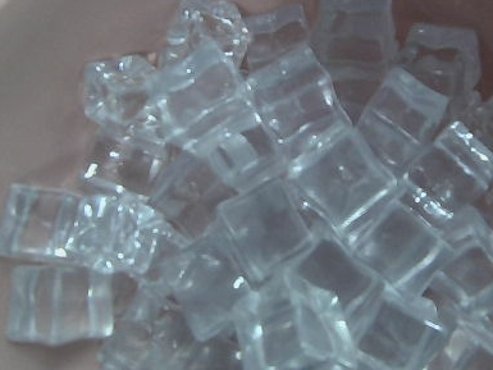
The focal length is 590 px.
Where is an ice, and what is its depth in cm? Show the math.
Position in the image: (58, 304)
Opposite edges: (9, 305), (112, 305)
Size in the image = 112 - 9 = 103 px
True size ≈ 2.9 cm
Distance = focal length × true size / size in the image = 590 × 2.9 / 103 = 16.6 cm
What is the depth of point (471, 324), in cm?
17.4
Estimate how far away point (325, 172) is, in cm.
17.3
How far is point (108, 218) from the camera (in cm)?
17.4
